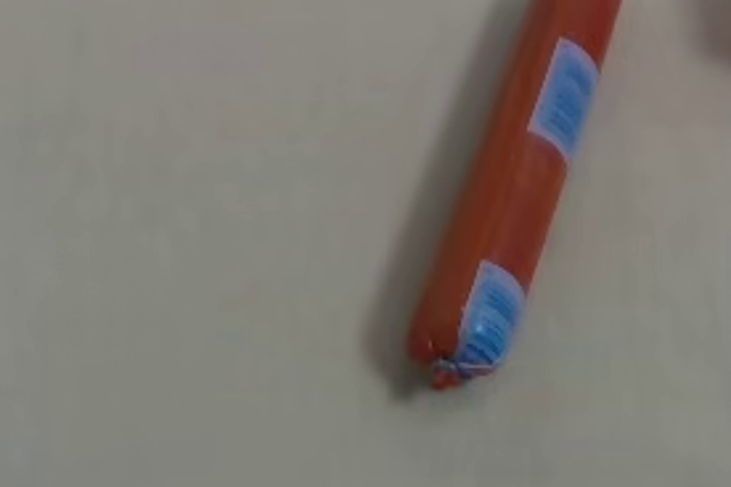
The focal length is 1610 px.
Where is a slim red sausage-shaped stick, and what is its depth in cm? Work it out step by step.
Location: (467, 318)
Edge pixels: (477, 152), (561, 183)
Size in pixels = sqrt((561 - 477)^2 + (183 - 152)^2) = 90 px
Actual size: about 2.5 cm
Depth = focal length * actual size / size in pixels = 1610 * 2.5 / 90 = 44.7 cm
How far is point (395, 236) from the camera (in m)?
0.460
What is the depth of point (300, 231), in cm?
46.0
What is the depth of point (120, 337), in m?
0.436
